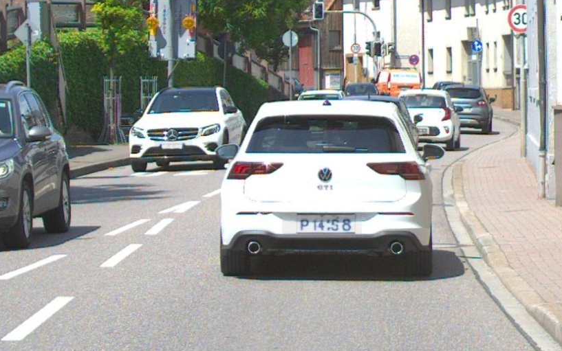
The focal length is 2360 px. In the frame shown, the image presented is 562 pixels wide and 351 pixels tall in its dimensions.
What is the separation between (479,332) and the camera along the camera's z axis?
14.9m

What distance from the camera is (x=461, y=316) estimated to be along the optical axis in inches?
628

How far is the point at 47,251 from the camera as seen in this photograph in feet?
74.7

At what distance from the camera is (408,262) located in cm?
1873

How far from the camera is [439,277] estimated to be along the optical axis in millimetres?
18707

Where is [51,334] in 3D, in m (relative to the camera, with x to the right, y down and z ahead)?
(-1.42, 0.98, 14.71)

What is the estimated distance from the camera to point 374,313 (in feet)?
53.2

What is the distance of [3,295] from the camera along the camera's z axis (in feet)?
57.4

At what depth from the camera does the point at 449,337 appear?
47.5 ft

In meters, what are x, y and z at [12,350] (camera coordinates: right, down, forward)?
(-1.58, 1.03, 13.92)

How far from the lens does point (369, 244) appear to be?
18329mm

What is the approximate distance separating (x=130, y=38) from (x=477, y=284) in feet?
138

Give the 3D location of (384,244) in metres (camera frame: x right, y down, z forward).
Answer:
(0.81, 0.54, 18.27)
